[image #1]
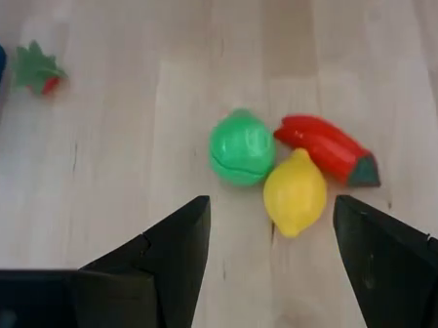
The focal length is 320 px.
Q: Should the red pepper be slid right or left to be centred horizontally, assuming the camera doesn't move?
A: Left
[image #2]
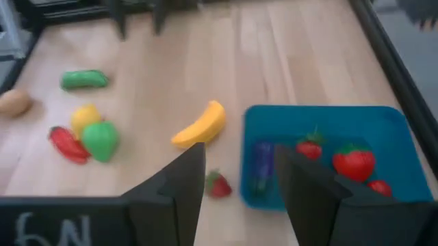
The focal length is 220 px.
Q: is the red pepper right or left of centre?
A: Left
